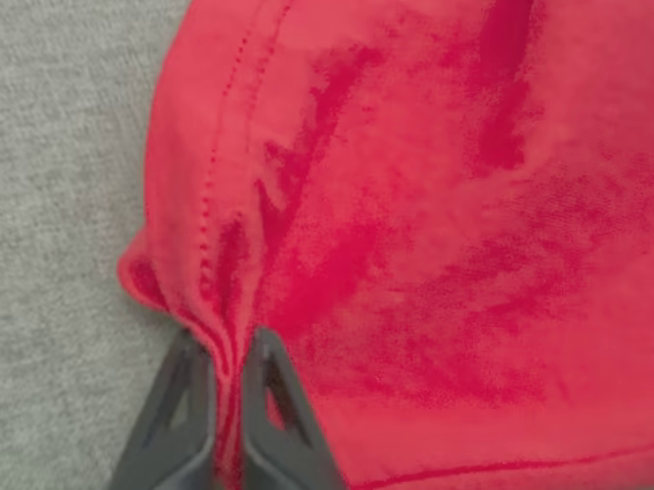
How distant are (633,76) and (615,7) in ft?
0.05

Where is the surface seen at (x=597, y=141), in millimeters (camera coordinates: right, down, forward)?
(50, -19, 139)

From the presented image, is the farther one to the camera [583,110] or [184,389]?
[583,110]

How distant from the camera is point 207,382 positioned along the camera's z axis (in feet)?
0.29

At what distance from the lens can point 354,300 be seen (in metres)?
0.11

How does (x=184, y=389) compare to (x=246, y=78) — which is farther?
(x=246, y=78)

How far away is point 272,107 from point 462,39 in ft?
0.18

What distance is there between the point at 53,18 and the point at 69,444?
0.09 metres

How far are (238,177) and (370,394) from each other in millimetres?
41

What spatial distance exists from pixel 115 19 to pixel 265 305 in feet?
0.25

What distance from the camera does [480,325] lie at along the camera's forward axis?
0.389 ft

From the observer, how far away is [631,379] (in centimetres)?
12.4

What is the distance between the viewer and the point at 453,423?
0.11 m

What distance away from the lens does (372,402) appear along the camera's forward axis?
10.6 centimetres

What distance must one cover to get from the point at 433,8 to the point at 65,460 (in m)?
0.12

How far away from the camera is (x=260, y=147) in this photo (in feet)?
0.38

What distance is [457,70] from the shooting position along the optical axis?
0.15m

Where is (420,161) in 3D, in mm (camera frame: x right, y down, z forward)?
(17, -16, 134)

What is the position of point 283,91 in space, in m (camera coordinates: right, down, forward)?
(-0.009, -0.028, 0.125)

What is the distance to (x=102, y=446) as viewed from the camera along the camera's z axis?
3.46 inches
